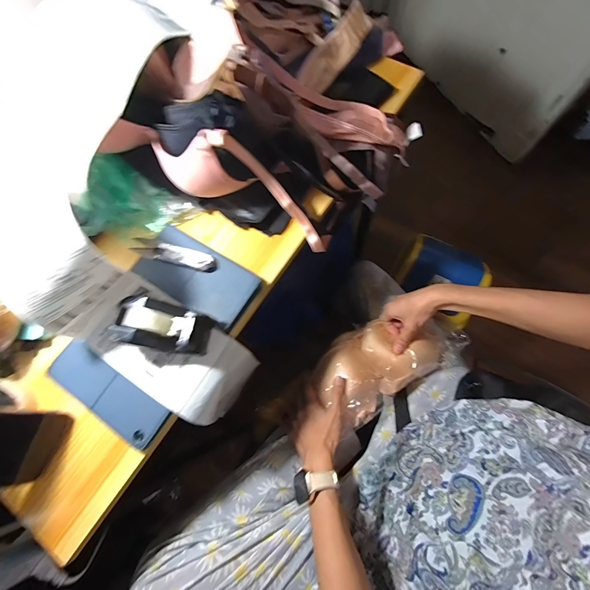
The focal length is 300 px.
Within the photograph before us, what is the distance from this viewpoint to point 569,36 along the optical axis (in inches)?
36.32

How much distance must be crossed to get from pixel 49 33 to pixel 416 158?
1.12 metres

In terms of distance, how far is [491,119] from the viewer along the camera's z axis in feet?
3.85

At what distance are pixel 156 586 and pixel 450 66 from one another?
5.598 ft

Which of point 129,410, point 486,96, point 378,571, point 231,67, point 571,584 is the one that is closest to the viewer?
point 571,584

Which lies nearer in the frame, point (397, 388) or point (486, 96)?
point (397, 388)

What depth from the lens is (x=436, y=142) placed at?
115.8 cm

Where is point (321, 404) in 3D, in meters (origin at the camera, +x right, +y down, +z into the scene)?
(0.042, 0.175, 0.480)

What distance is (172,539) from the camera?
0.39 metres

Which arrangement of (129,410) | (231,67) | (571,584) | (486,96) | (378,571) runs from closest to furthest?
(571,584)
(231,67)
(129,410)
(378,571)
(486,96)

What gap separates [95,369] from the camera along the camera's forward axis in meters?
0.36

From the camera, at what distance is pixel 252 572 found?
1.242 feet

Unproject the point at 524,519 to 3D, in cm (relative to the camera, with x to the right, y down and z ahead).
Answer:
(23.2, 22.7, 30.4)

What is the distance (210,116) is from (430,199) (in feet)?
3.47

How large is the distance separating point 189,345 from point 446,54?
1510 mm

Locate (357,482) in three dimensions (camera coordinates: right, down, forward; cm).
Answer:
(9.0, 27.0, 43.3)

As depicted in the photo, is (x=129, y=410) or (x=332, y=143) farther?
(x=332, y=143)

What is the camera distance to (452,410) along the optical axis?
1.354ft

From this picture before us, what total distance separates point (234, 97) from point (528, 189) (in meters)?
1.33

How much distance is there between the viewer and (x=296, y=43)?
0.43 m

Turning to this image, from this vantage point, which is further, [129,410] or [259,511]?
[259,511]

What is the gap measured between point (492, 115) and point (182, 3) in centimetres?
126.3

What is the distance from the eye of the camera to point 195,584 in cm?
35.6
